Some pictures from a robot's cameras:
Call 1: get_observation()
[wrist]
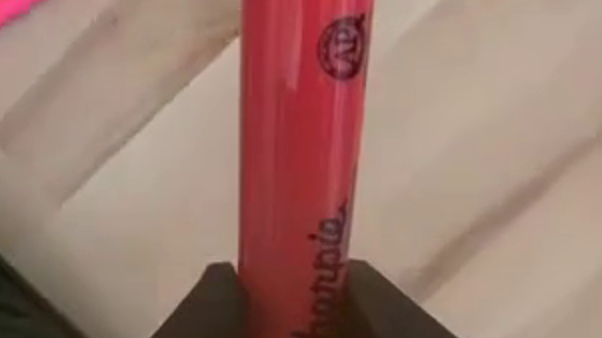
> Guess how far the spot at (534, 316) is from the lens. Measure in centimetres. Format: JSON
{"answer_cm": 31.1}
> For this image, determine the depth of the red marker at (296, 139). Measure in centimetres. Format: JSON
{"answer_cm": 8.8}
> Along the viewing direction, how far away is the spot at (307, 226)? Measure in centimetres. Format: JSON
{"answer_cm": 9.1}
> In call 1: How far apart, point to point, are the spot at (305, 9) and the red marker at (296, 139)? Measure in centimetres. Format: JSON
{"answer_cm": 1.7}
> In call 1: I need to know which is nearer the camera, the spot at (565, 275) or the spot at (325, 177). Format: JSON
{"answer": "spot at (325, 177)"}
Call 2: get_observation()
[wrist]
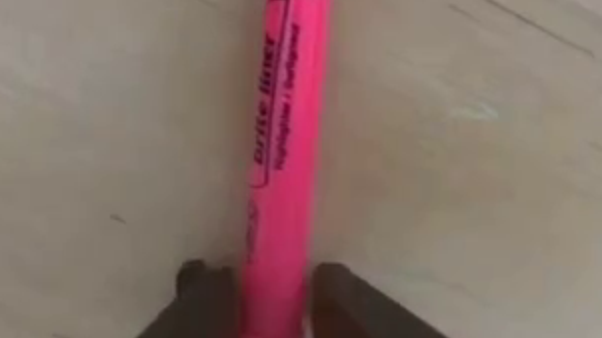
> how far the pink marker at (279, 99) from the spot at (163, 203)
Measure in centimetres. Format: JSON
{"answer_cm": 2.6}
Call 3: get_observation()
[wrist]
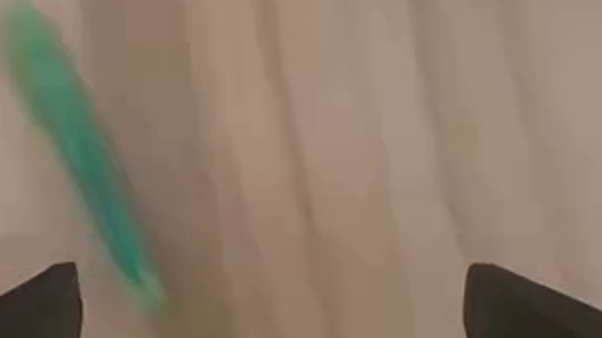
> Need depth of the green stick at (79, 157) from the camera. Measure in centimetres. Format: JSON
{"answer_cm": 16.8}
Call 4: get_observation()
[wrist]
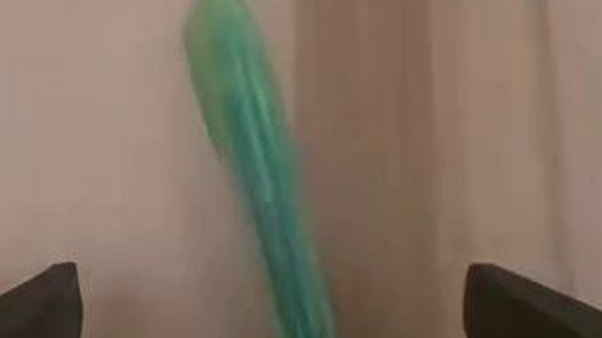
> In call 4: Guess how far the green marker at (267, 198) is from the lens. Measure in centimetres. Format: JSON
{"answer_cm": 12.7}
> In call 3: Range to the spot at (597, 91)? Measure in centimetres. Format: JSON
{"answer_cm": 18.1}
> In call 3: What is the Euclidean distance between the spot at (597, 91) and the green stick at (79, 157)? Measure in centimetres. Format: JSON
{"answer_cm": 13.8}
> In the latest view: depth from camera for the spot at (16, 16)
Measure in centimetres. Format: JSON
{"answer_cm": 13.5}
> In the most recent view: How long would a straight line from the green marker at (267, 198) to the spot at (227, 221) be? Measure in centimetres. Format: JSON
{"answer_cm": 0.9}
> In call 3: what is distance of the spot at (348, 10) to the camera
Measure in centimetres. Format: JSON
{"answer_cm": 17.9}
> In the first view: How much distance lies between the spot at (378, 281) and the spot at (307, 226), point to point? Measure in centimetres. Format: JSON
{"answer_cm": 1.5}
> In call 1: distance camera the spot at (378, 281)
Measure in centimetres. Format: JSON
{"answer_cm": 9.7}
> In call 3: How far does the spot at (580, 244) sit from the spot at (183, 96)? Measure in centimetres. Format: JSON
{"answer_cm": 11.1}
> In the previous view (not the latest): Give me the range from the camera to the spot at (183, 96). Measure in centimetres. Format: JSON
{"answer_cm": 17.3}
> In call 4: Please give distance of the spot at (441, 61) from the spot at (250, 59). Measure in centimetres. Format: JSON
{"answer_cm": 3.9}
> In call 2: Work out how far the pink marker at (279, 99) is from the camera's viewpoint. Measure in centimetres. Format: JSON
{"answer_cm": 9.3}
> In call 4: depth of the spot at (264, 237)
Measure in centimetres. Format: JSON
{"answer_cm": 12.5}
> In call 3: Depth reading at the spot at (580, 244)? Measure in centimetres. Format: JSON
{"answer_cm": 17.7}
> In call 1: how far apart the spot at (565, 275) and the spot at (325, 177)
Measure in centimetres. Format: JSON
{"answer_cm": 25.1}
